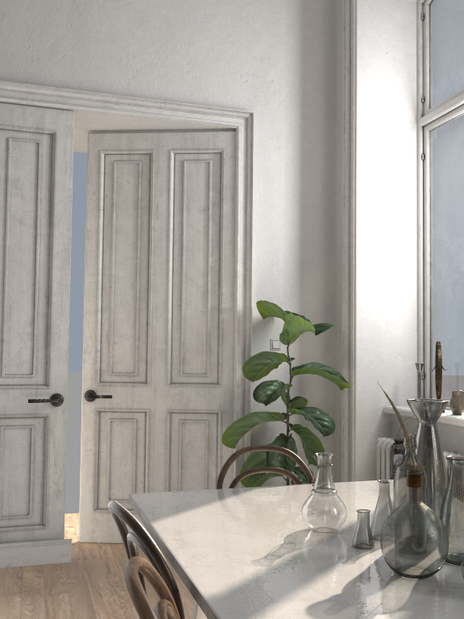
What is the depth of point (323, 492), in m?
2.00
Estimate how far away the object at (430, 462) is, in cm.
199.2
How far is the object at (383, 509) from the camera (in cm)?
198.9
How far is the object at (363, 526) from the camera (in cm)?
189.9
